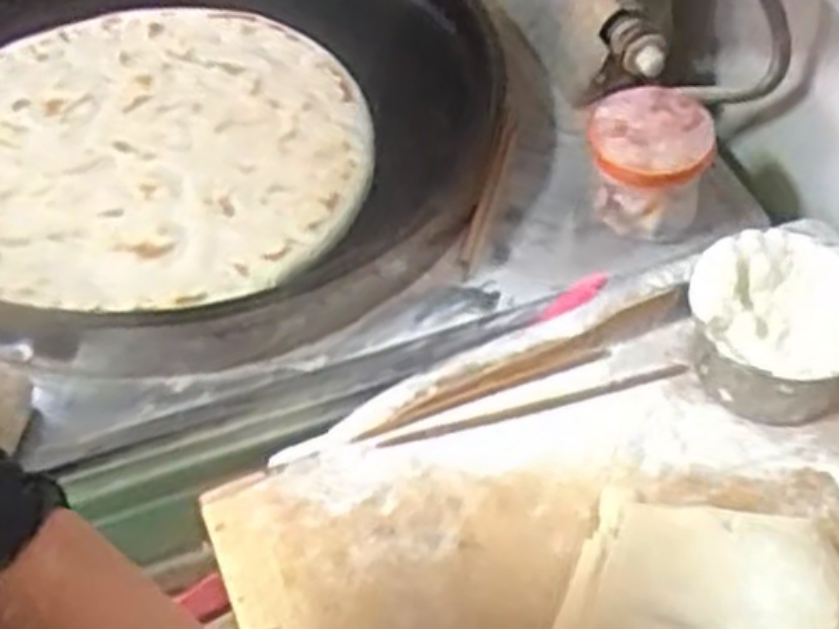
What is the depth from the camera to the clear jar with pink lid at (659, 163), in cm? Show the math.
Opposite edges: (650, 86), (650, 240)
True span across the view: about 12.6 cm
Span in the image = 240 - 86 = 154 px
Focal length: about 1150 px
Distance = focal length * true span / span in the image = 1150 * 12.6 / 154 = 94.1 cm
